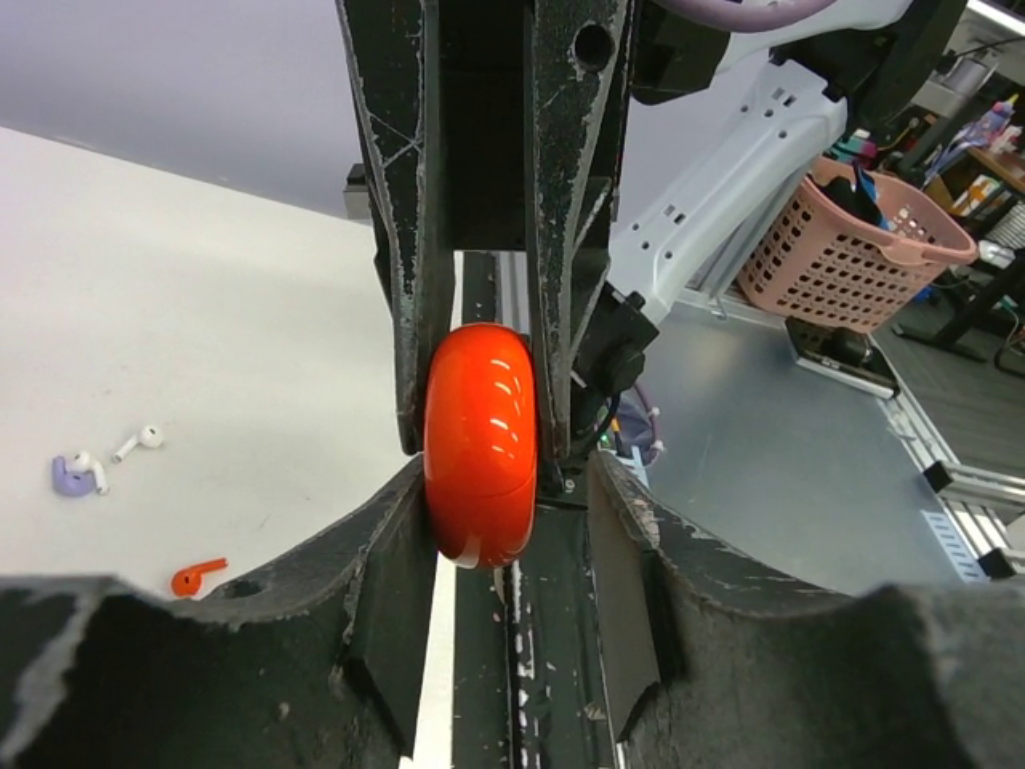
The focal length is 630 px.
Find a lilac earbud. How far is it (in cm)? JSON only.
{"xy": [69, 484], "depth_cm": 36.8}
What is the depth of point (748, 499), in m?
0.58
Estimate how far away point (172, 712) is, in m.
0.04
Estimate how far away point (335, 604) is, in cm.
6.7
